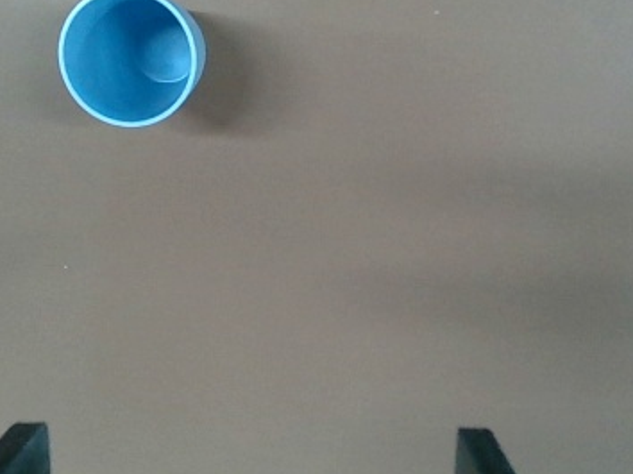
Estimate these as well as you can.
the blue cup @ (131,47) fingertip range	0.38 m
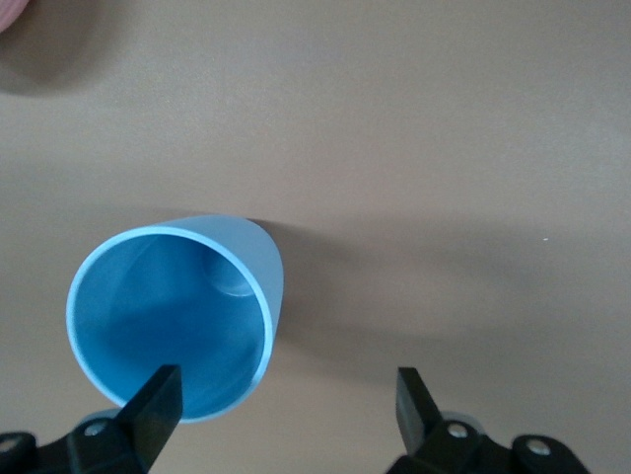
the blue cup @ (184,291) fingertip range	0.10 m
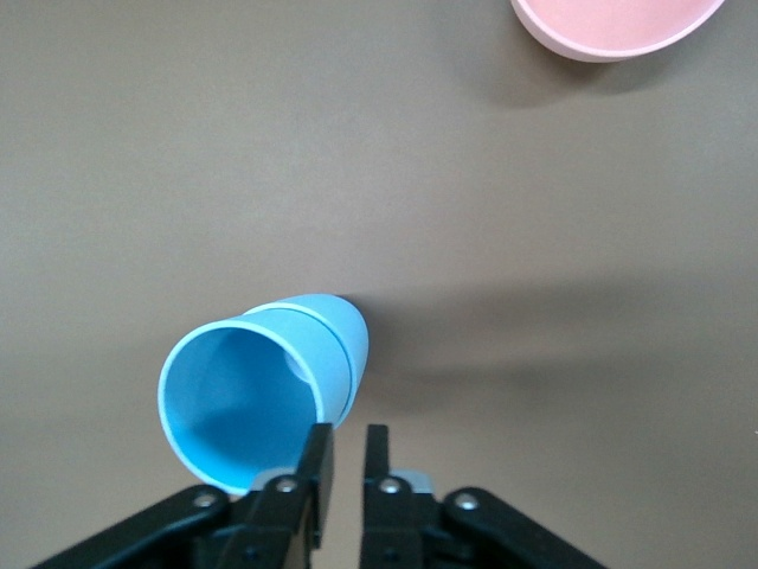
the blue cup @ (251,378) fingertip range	0.12 m
